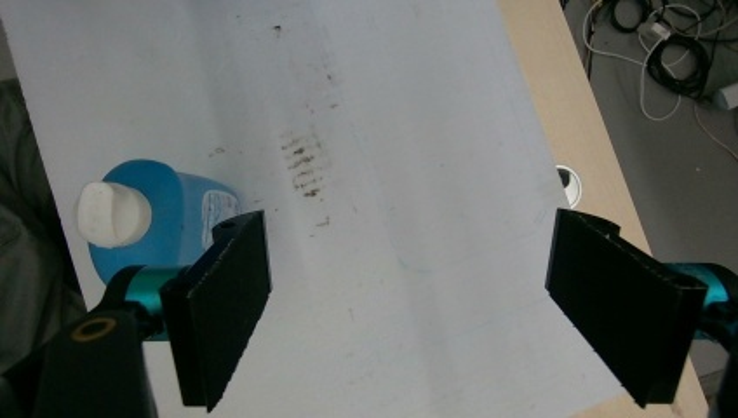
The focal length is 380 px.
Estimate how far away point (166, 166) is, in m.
0.229
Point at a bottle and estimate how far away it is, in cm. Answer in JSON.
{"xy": [150, 211], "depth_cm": 20.7}
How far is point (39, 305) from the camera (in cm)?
37.2
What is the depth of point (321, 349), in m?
0.382
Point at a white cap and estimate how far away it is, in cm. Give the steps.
Pixel: (114, 208)
Edges: (114, 183), (114, 246)
Apparent size = 246 - 183 = 63 px
Actual size: about 3.2 cm
Distance = focal length * actual size / apparent size = 380 * 3.2 / 63 = 19.3 cm
